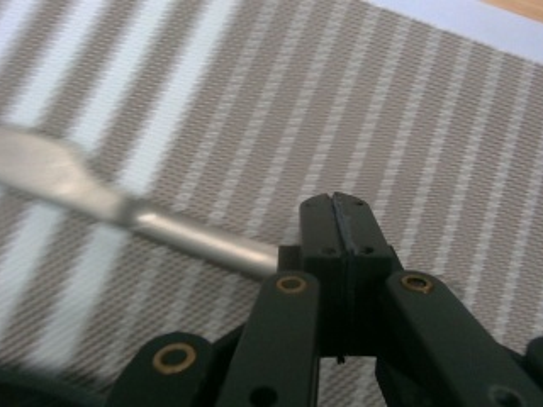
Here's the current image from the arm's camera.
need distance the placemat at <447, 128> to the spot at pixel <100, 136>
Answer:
They're about 12.3 cm apart.
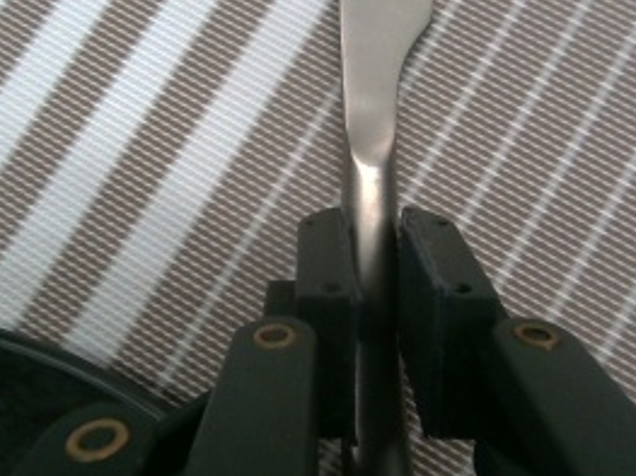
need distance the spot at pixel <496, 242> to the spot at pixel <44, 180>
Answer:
They're about 10.1 cm apart.
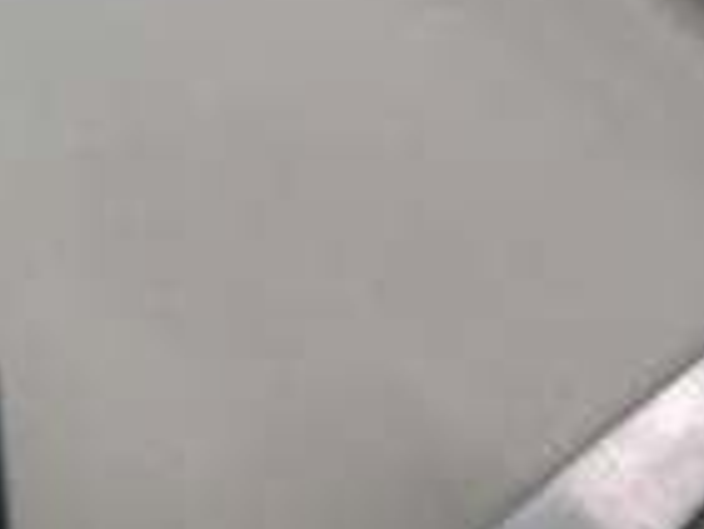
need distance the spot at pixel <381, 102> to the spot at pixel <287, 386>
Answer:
They're about 5.0 cm apart.
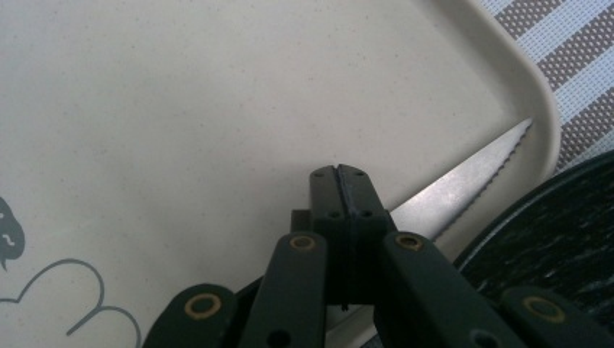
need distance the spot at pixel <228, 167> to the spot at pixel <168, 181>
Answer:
They're about 2.3 cm apart.
